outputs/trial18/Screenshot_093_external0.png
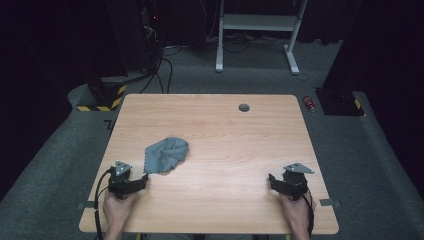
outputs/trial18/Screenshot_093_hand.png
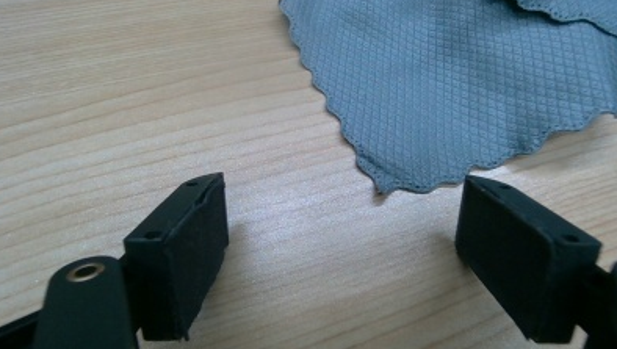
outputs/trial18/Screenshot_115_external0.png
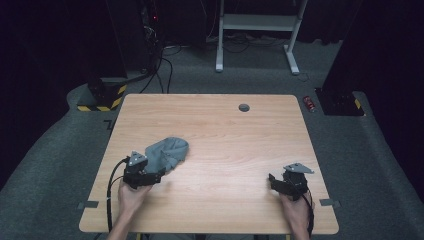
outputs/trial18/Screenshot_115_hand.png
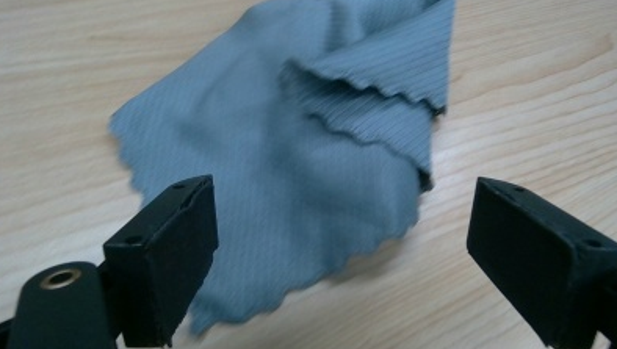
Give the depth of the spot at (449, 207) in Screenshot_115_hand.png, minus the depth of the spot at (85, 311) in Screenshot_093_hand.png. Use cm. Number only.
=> 10.0
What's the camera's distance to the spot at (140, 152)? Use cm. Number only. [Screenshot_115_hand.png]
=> 15.1
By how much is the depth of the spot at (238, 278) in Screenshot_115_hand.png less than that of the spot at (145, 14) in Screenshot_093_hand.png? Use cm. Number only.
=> 3.3
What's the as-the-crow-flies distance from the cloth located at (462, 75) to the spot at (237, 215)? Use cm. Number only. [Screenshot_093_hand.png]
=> 10.6
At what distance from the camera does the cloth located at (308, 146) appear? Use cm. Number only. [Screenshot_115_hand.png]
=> 14.6
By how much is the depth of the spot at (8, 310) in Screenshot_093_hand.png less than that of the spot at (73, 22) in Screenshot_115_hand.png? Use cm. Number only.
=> 10.0
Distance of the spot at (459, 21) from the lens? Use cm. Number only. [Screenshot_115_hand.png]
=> 23.2
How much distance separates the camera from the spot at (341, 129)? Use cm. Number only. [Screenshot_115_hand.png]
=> 14.3
